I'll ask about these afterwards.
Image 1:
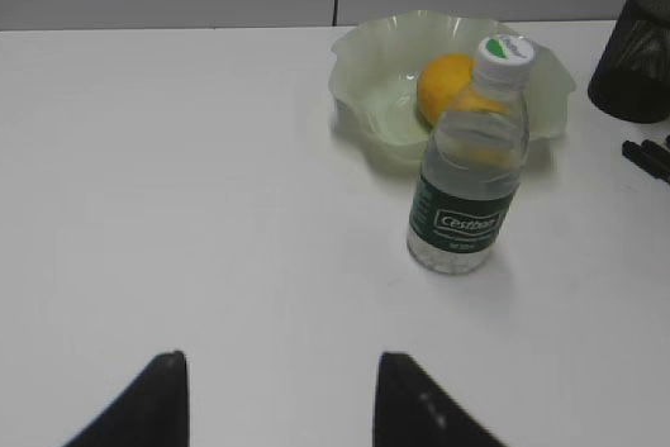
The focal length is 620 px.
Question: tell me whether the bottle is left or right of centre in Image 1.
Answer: Right.

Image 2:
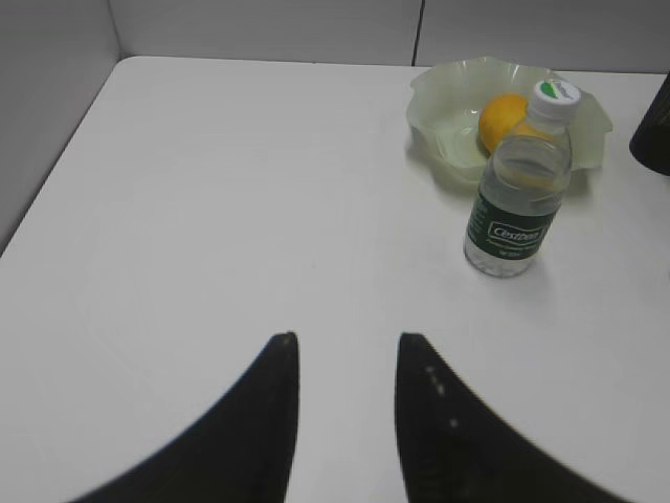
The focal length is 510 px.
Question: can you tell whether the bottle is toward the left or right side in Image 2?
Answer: Right.

